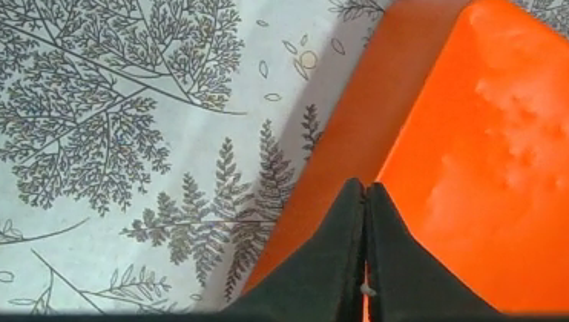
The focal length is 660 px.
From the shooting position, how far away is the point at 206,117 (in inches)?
10.55

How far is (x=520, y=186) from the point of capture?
0.761 ft

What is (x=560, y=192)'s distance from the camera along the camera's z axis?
23.7 centimetres

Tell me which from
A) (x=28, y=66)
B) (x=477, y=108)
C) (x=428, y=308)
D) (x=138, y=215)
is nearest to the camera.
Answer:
(x=428, y=308)

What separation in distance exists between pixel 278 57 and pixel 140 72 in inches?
2.12

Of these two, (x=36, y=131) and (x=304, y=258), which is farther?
(x=36, y=131)

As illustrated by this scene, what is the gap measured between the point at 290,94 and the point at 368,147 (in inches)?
2.18

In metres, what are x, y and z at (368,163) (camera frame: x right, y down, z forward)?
(0.030, 0.001, 0.228)

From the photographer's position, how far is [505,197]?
23.2cm

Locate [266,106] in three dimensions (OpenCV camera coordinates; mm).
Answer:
(-6, -23, 273)

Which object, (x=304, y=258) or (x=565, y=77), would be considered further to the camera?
(x=565, y=77)

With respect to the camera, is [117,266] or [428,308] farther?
[117,266]

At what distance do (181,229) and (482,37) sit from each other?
14.0 cm

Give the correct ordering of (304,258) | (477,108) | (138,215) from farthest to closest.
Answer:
(138,215)
(477,108)
(304,258)

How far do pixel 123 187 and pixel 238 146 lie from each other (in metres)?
0.046

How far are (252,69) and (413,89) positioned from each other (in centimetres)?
7.5

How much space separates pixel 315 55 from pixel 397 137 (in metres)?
0.071

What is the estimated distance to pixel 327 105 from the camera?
28.0 centimetres

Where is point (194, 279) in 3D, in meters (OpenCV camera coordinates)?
(-0.035, 0.048, 0.280)

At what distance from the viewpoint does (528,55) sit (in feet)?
0.724

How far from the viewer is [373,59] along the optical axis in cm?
26.5

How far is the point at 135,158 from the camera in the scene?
0.867ft

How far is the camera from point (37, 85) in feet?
0.821
